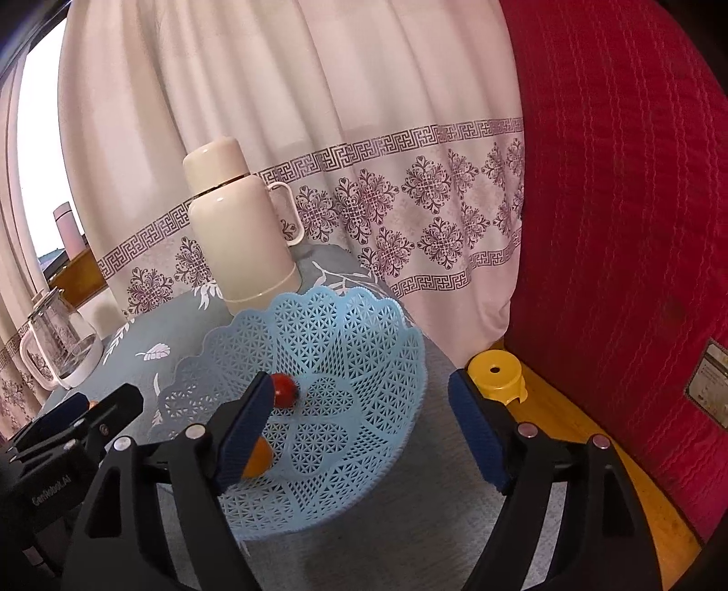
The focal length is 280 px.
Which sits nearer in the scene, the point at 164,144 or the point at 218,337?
the point at 218,337

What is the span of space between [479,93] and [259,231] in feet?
2.339

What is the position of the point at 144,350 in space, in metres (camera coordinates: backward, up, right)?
(-0.363, -0.085, -0.366)

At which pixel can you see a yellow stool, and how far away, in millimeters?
[496, 375], 859 millimeters

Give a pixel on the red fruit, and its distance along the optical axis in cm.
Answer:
(285,390), 20.9 cm

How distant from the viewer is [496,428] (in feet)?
0.235

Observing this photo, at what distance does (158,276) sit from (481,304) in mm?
949

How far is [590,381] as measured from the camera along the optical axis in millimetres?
673

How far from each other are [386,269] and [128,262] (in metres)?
0.663

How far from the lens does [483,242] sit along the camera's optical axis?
2.572 feet

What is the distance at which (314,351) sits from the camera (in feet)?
0.836

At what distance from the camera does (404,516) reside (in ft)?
0.398

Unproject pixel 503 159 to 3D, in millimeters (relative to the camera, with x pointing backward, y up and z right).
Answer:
(-708, 435, 442)

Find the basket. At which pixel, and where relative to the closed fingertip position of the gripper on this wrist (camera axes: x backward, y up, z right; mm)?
[346,328], offset (-118, 12, -14)

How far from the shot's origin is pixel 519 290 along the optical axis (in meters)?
0.937

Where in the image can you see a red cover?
[628,227]

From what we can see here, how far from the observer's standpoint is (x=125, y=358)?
13.96 inches

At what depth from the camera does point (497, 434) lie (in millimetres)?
69

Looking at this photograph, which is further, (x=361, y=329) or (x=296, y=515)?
(x=361, y=329)

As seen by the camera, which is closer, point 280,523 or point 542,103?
point 280,523

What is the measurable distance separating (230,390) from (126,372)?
26.7 centimetres
